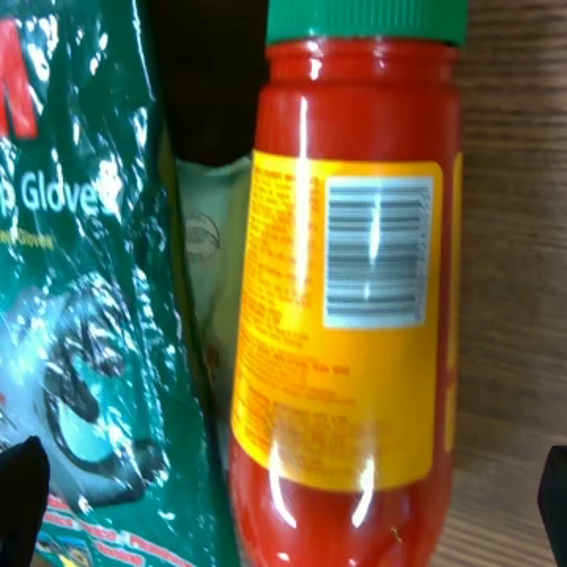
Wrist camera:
If a robot asked for the leftmost of the bottle at <347, 352> and the packet at <3, 85> picked the bottle at <347, 352>, did it make a mistake?
Answer: yes
Suppose the bottle at <347, 352> leans over sideways onto the packet at <3, 85>. Which side of the bottle at <347, 352> should be propped, left or right, camera's view?
Answer: left
